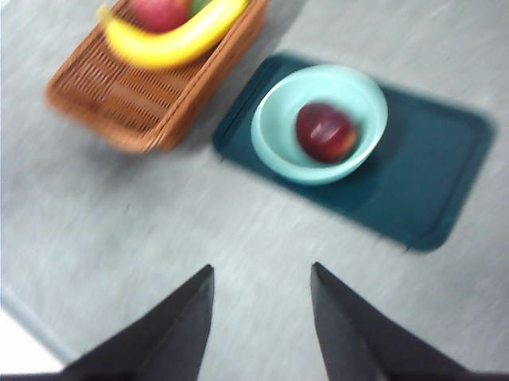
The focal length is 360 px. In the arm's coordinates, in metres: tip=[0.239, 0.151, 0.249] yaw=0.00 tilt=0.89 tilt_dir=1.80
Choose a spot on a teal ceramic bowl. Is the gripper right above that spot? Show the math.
Teal ceramic bowl: pixel (274, 123)
Going straight down, the gripper lands at: (328, 339)
Error right in the picture ≈ -0.034 m
Error up in the picture ≈ 0.204 m
Picture right, in the arm's axes = (cos(yaw), sin(yaw)) = (cos(0.00), sin(0.00)) = (1.000, 0.000)
Picture up, in the arm's axes = (-sin(yaw), cos(yaw)) = (0.000, 1.000)
Move = error right × picture right + error up × picture up = -0.034 × (1.000, 0.000) + 0.204 × (0.000, 1.000) = (-0.034, 0.204) m
Goal = tip + move = (0.239, 0.151) + (-0.034, 0.204) = (0.205, 0.355) m
Distance to move = √((-0.034)² + 0.204²) = 0.207 m
Lined up (within 0.02 m)? 0.207 ≥ 0.02, so no
